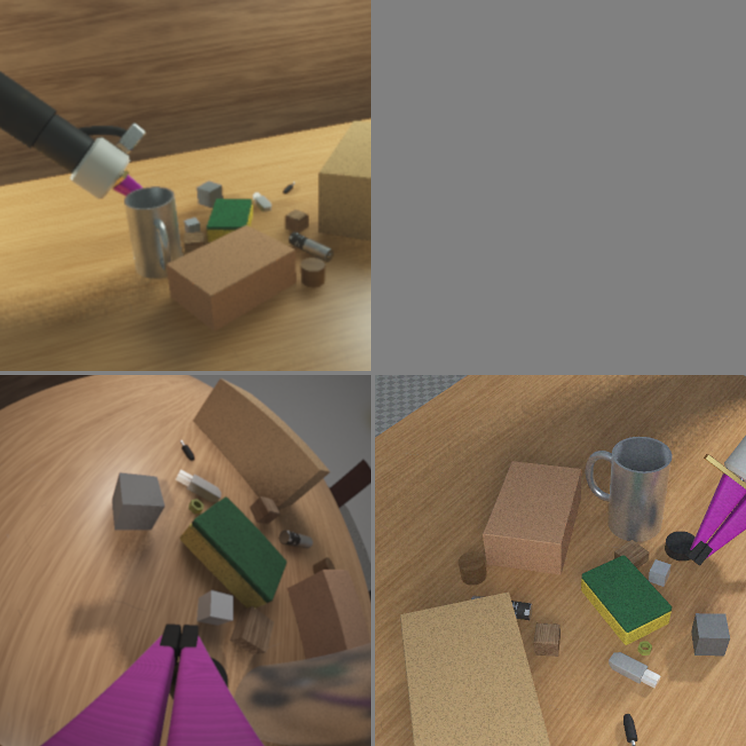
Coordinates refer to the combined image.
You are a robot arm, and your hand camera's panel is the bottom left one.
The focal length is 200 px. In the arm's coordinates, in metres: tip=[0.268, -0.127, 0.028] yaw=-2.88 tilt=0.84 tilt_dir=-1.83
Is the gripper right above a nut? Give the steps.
Nut: at (193, 508)
Going straight down, the gripper lands at: (169, 636)
Offset right in the image ~ 0.011 m
Offset up in the image ~ 0.116 m
Image right, in the arm's axes = (cos(yaw), sin(yaw)) = (cos(-2.88), sin(-2.88)) = (-0.966, -0.259)
Image up, in the arm's axes = (-sin(yaw), cos(yaw)) = (0.259, -0.966)
Move = offset right * image right + offset up * image up = 0.011 * (-0.966, -0.259) + 0.116 * (0.259, -0.966) = (0.019, -0.115) m
New position = tip + move = (0.268, -0.127) + (0.019, -0.115) = (0.287, -0.242) m
Length of the move = sqrt(0.019**2 + (-0.115)**2) = 0.117 m
Lined up (within 0.02 m)? 0.117 >= 0.02, so no
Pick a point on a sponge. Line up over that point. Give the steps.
Sponge: at (236, 552)
Going straight down, the gripper lands at: (169, 636)
Offset right in the image ~ 0.039 m
Offset up in the image ~ 0.062 m
Image right, in the arm's axes = (cos(yaw), sin(yaw)) = (cos(-2.88), sin(-2.88)) = (-0.966, -0.259)
Image up, in the arm's axes = (-sin(yaw), cos(yaw)) = (0.259, -0.966)
Move = offset right * image right + offset up * image up = 0.039 * (-0.966, -0.259) + 0.062 * (0.259, -0.966) = (-0.022, -0.070) m
New position = tip + move = (0.268, -0.127) + (-0.022, -0.070) = (0.246, -0.197) m
Length of the move = sqrt((-0.022)**2 + (-0.070)**2) = 0.073 m
Lined up before the move (within 0.02 m)? 0.073 >= 0.02, so no
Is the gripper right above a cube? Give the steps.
Cube: at (136, 502)
Going straight down, the gripper lands at: (169, 636)
Offset right in the image ~ -0.042 m
Offset up in the image ~ 0.074 m
Image right, in the arm's axes = (cos(yaw), sin(yaw)) = (cos(-2.88), sin(-2.88)) = (-0.966, -0.259)
Image up, in the arm's axes = (-sin(yaw), cos(yaw)) = (0.259, -0.966)
Move = offset right * image right + offset up * image up = -0.042 * (-0.966, -0.259) + 0.074 * (0.259, -0.966) = (0.060, -0.061) m
New position = tip + move = (0.268, -0.127) + (0.060, -0.061) = (0.328, -0.188) m
Length of the move = sqrt(0.060**2 + (-0.061)**2) = 0.086 m
Lined up (within 0.02 m)? 0.086 >= 0.02, so no
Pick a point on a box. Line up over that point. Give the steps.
Box: at (328, 613)
Going straight down, the gripper lands at: (169, 636)
Offset right in the image ~ 0.144 m
Offset up in the image ~ 0.017 m
Image right, in the arm's axes = (cos(yaw), sin(yaw)) = (cos(-2.88), sin(-2.88)) = (-0.966, -0.259)
Image up, in the arm's axes = (-sin(yaw), cos(yaw)) = (0.259, -0.966)
Move = offset right * image right + offset up * image up = 0.144 * (-0.966, -0.259) + 0.017 * (0.259, -0.966) = (-0.135, -0.054) m
New position = tip + move = (0.268, -0.127) + (-0.135, -0.054) = (0.133, -0.181) m
Length of the move = sqrt((-0.135)**2 + (-0.054)**2) = 0.145 m
Lined up before the move (within 0.02 m)? 0.145 >= 0.02, so no
